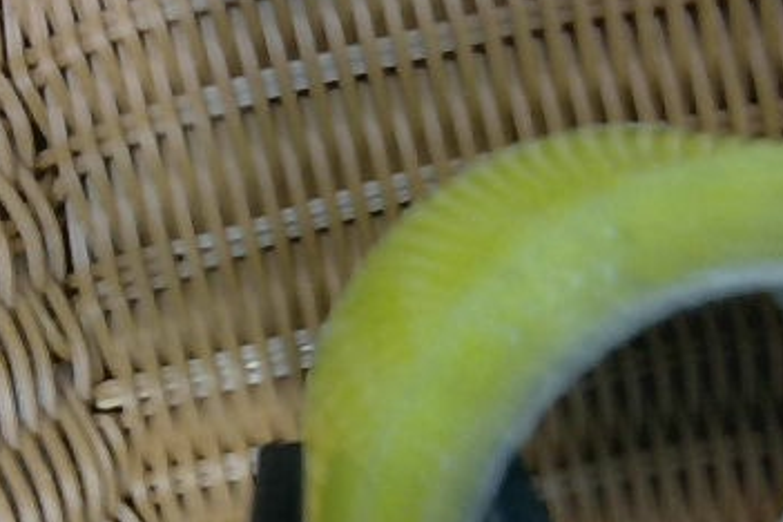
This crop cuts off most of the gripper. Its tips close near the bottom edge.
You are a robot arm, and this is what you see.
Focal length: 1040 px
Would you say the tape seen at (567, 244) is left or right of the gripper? right
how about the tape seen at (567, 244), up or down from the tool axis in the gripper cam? Camera frame says up.
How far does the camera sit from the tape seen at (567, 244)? Depth: 14.1 cm.
